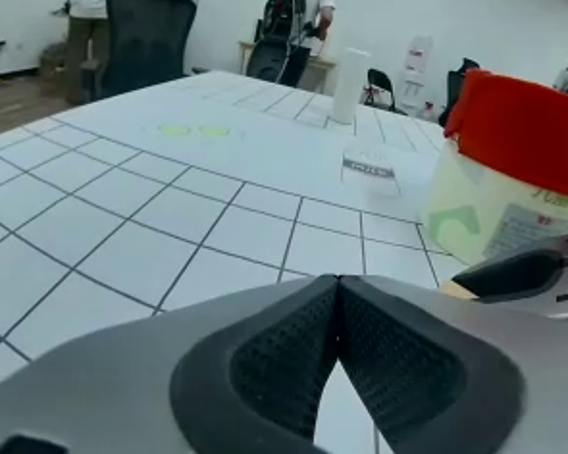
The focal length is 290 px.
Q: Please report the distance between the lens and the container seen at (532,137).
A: approx. 7.3 inches
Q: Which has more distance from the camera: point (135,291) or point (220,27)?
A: point (220,27)
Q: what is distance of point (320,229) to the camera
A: approx. 11.5 inches
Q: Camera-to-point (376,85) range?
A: approx. 113.1 inches
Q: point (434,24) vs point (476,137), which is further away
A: point (434,24)
